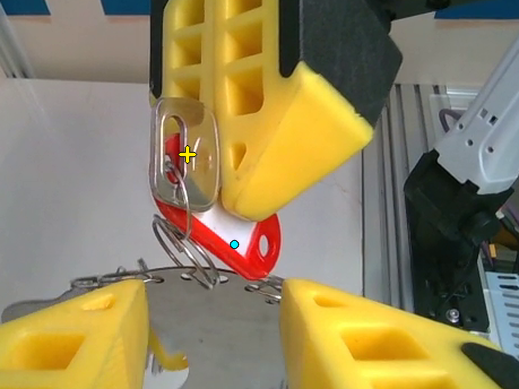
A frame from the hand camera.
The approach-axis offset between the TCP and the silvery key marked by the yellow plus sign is 0.02 m.
